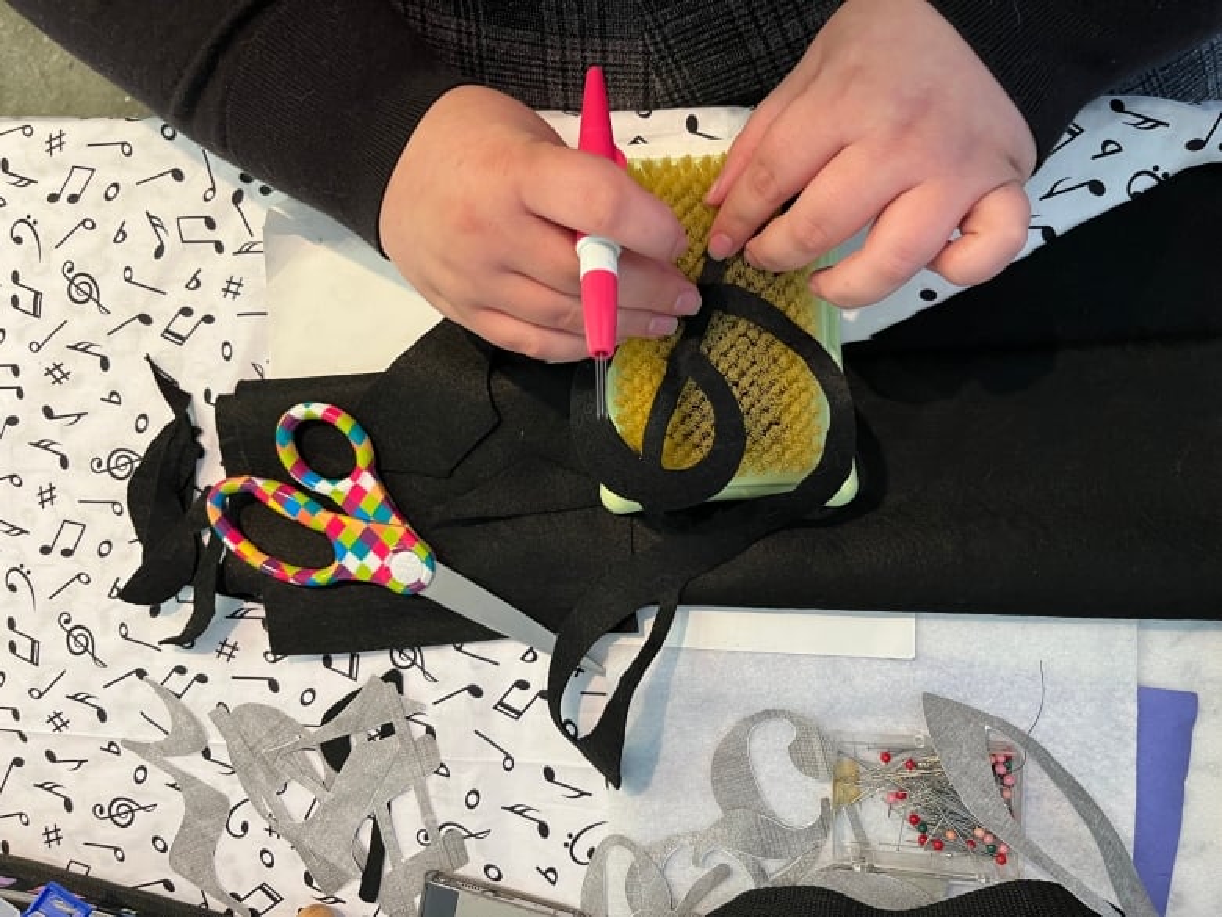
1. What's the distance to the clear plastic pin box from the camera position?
0.626 metres
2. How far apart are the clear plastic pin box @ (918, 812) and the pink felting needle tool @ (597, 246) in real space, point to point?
0.303 metres
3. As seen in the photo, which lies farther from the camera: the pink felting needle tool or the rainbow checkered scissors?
the rainbow checkered scissors
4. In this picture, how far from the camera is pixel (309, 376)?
0.675 metres
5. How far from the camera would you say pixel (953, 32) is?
0.522 metres
